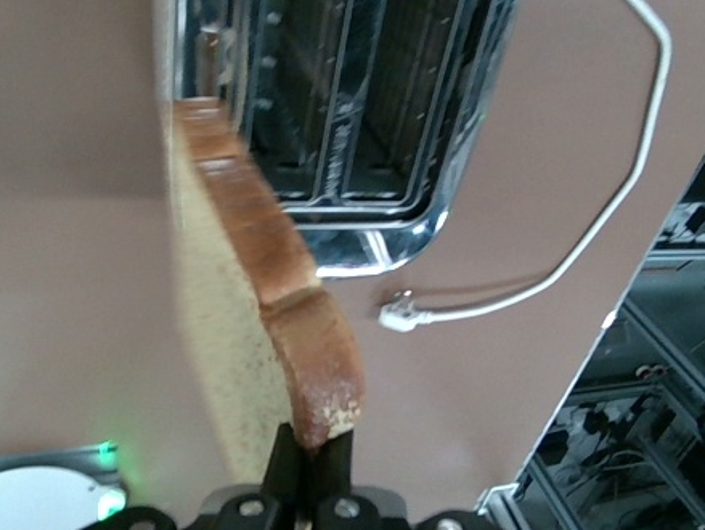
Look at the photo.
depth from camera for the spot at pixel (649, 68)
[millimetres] 552 mm.
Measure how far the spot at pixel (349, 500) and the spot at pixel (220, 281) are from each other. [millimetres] 77 mm.
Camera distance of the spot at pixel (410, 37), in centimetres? 31.3 cm.
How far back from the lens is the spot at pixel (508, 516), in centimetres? 106.3 cm.
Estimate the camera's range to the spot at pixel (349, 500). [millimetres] 121 mm.
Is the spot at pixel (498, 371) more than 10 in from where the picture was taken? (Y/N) Y.
